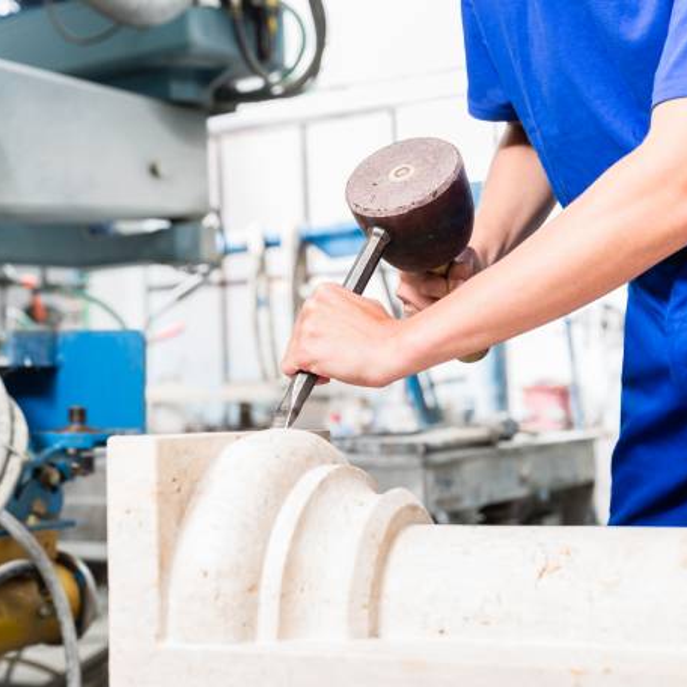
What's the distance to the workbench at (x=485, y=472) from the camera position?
approximately 447.7 centimetres
